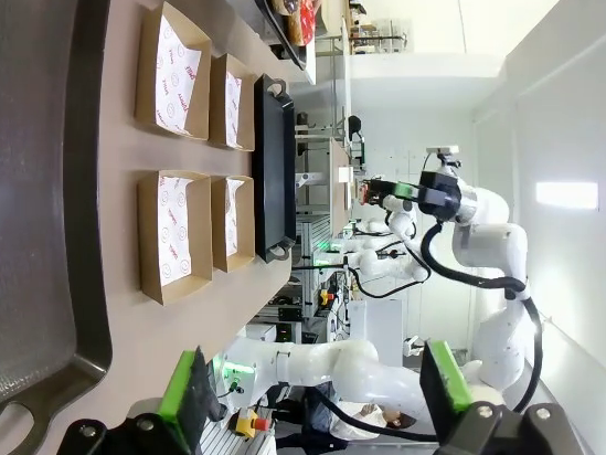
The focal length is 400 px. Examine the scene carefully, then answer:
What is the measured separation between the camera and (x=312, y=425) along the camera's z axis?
2979 mm

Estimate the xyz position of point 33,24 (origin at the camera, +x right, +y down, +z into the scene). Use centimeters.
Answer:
(-21.0, -15.6, 23.1)

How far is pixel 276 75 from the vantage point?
940 millimetres

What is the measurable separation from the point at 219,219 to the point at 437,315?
394.7 centimetres

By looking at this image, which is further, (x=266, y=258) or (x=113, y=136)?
(x=266, y=258)

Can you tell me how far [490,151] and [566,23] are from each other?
6.817ft

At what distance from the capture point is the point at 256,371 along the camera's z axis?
3.159 ft

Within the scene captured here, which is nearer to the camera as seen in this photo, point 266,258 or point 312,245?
point 266,258

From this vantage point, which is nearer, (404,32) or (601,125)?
(601,125)

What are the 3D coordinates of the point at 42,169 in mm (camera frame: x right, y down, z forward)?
(-203, -44, 264)

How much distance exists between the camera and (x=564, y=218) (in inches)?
105.67

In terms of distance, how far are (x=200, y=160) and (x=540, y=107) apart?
3446 mm

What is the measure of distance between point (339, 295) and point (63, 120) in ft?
8.827

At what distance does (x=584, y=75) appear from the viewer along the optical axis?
220.3 cm

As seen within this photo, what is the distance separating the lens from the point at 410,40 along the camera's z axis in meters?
4.055

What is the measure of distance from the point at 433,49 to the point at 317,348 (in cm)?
411.5

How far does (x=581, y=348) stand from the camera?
2314mm

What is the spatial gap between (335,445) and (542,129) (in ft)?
10.729

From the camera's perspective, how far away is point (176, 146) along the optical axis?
48.1 centimetres

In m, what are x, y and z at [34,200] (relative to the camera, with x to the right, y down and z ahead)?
(-0.205, -0.020, 0.258)

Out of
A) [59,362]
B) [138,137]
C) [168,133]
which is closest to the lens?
[59,362]

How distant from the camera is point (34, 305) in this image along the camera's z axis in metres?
0.255

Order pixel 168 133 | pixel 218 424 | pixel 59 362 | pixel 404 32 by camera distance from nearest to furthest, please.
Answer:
pixel 59 362
pixel 168 133
pixel 218 424
pixel 404 32
